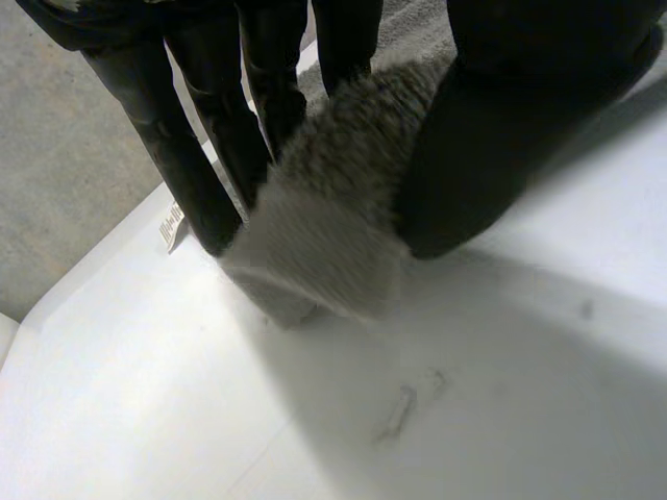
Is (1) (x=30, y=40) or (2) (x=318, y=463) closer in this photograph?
(2) (x=318, y=463)

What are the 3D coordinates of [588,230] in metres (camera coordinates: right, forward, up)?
(0.070, 0.111, 0.006)

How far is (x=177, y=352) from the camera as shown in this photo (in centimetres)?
21.4

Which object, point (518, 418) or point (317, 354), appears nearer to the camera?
point (518, 418)

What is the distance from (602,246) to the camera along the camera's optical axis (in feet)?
0.347

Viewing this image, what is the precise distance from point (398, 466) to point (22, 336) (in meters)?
0.534

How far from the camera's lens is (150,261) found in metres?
0.355

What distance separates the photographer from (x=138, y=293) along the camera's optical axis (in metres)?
0.316

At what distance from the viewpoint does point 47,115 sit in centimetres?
51.3

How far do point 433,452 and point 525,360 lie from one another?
32 mm

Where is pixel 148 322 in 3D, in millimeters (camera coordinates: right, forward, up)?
(-121, 266, -45)

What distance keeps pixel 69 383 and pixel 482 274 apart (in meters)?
0.292

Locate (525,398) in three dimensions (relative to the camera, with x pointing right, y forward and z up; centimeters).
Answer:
(4.4, 9.4, -3.3)

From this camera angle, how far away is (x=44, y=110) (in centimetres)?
51.1

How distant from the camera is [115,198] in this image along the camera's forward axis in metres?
0.575

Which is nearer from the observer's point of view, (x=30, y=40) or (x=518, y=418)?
(x=518, y=418)

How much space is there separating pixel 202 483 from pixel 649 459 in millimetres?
130

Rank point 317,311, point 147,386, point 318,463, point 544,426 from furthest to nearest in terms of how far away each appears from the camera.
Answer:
point 147,386 → point 317,311 → point 318,463 → point 544,426

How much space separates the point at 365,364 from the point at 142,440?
0.392ft

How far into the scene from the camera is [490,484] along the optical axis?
8.7 centimetres

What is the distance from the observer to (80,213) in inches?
22.07

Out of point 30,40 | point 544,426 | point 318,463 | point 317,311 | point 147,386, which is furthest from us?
point 30,40
